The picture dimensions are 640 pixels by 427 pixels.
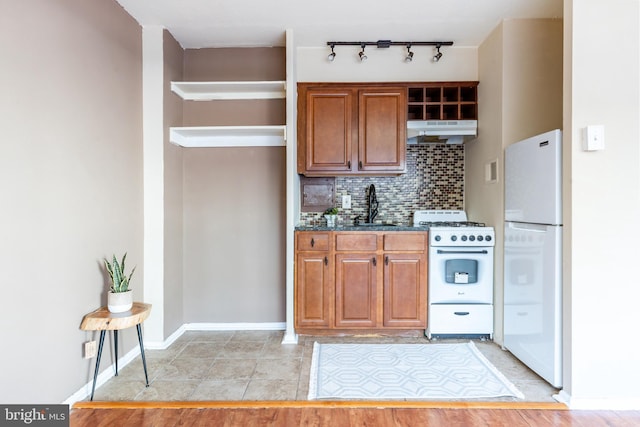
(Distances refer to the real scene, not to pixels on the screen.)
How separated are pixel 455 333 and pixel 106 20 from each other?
11.6ft

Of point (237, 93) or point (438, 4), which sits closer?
point (438, 4)

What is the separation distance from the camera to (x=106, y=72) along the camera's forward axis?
241cm

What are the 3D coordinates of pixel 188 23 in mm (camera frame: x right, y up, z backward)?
(-1073, 1550, -2910)

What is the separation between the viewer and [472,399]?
208cm

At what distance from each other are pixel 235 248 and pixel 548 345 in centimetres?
255

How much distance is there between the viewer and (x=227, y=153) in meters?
3.35

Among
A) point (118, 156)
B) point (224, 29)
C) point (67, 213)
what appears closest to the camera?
point (67, 213)

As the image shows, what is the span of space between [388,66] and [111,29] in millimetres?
2309

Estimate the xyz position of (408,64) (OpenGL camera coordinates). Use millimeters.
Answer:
(847, 1426, -3414)

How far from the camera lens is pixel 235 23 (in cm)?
292

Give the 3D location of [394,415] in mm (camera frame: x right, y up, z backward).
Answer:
(404, -1094, -1933)

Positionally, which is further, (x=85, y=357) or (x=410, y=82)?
(x=410, y=82)

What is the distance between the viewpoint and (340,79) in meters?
3.40

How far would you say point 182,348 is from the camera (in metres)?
2.92

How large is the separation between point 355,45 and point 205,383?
9.94ft

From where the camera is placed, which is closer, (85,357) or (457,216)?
(85,357)

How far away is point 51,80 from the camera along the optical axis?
1.91 m

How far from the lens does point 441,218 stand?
138 inches

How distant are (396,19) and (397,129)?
35.2 inches

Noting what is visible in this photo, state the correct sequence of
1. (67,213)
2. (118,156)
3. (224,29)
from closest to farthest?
(67,213)
(118,156)
(224,29)

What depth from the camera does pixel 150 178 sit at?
2900 millimetres

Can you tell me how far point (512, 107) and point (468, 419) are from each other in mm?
2277
